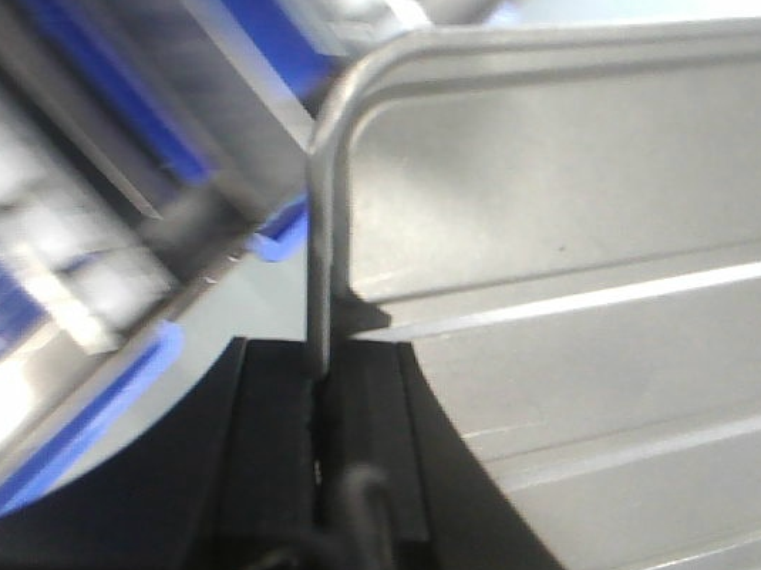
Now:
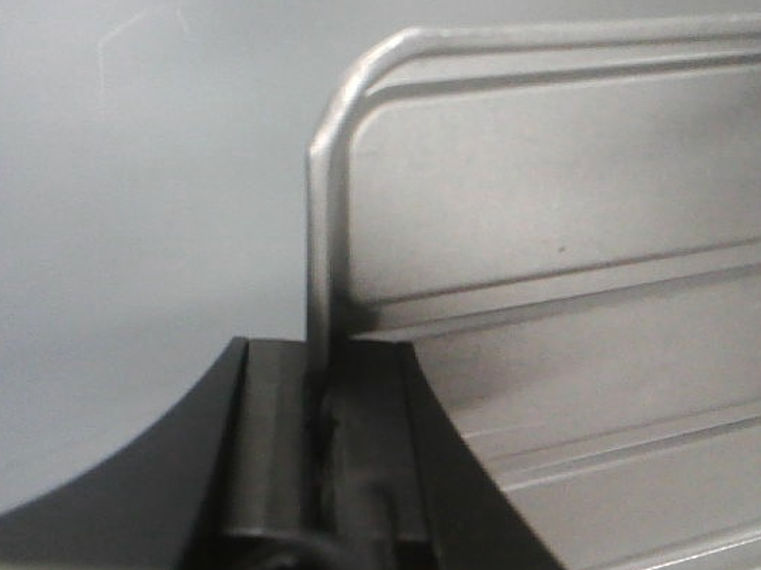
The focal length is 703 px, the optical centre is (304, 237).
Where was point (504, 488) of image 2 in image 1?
[505, 488]
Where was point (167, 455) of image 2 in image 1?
on the gripper
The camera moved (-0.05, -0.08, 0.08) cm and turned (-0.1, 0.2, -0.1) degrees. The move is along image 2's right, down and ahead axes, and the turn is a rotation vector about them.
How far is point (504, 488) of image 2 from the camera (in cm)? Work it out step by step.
Same point in image 1: (505, 488)
Lens distortion: small
Corrected for the turn = (505, 488) rotated by (0.1, -0.2, 0.1) degrees = (502, 487)
Shift in x = 502 - 504 = -2 px, too small to triangulate
Depth by eye ≈ 15.4 cm
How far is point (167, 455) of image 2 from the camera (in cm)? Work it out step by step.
Same point in image 1: it moves with the camera, so can't triangulate
Depth by eye ≈ 8.0 cm
